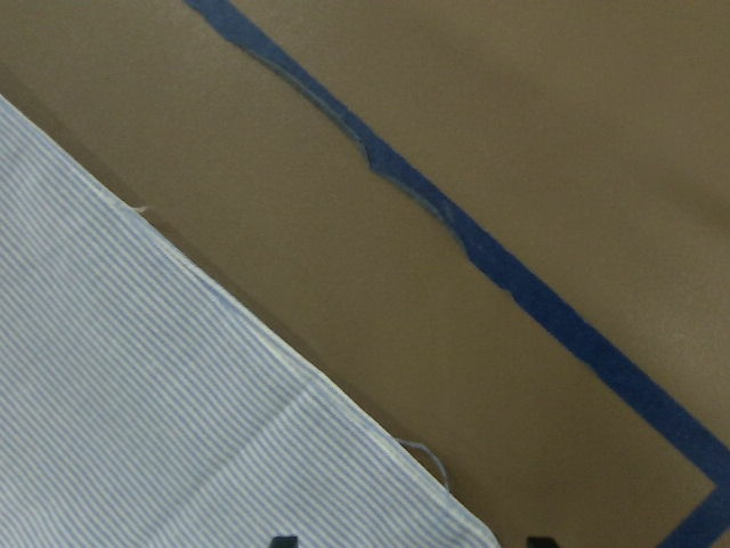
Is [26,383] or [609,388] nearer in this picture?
[609,388]

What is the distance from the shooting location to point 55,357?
17.7 cm

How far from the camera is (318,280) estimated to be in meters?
0.17

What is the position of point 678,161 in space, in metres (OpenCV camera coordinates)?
(0.091, -0.032, 0.154)

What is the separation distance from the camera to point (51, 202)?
0.18m

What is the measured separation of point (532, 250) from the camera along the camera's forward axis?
15.9 centimetres

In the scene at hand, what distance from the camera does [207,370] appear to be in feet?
0.56

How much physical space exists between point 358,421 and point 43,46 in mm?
167

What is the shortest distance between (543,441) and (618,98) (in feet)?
0.34

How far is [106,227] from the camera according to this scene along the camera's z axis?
6.93 inches

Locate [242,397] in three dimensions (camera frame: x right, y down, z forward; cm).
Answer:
(-4.0, 4.0, 16.8)

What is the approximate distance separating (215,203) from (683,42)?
15.1cm

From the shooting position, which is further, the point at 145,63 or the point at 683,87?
the point at 145,63

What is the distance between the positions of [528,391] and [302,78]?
0.12 m

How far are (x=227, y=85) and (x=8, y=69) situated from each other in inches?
3.20

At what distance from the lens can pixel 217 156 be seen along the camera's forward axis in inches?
6.81

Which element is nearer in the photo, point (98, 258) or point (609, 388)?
point (609, 388)

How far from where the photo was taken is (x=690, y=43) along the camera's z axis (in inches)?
6.10

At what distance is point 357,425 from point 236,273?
6.2 centimetres

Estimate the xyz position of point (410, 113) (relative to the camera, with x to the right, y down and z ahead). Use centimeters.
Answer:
(1.4, -5.0, 16.5)

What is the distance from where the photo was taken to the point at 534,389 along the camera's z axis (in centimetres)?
15.7
